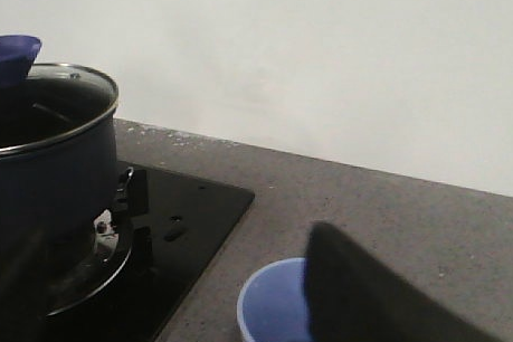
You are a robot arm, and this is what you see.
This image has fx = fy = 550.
gripper tip distance to the cup at x=286, y=328 (mm): 44
remaining stroke from the gripper tips to the pot at x=11, y=159 (mm): 234
side offset from the fingertips to the pot at x=11, y=159 (mm; use signs: + is right): -114
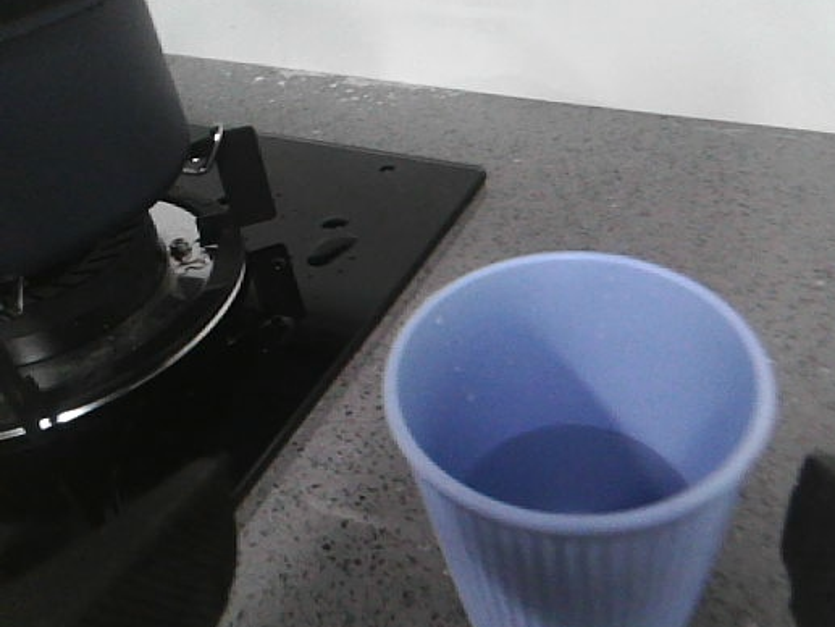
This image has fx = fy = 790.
gripper tip distance to the cup at x=580, y=469 (mm): 110
